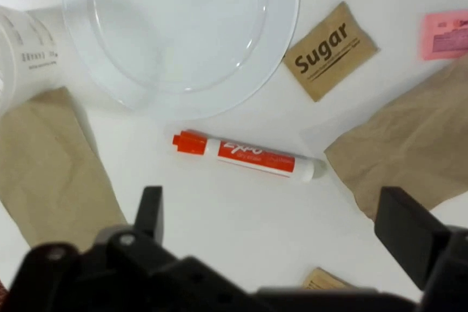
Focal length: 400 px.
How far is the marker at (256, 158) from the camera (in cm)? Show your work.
Actual size ≈ 12.6 cm
Edge pixels: (173, 140), (314, 172)
Size in pixels = √((314 − 173)² + (172 − 140)²) = 145 px
Depth = focal length × actual size ÷ size in pixels = 400 × 12.6 ÷ 145 = 34.8 cm
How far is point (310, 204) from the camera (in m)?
0.361
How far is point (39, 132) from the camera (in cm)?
35.3
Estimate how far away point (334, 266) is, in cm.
37.8
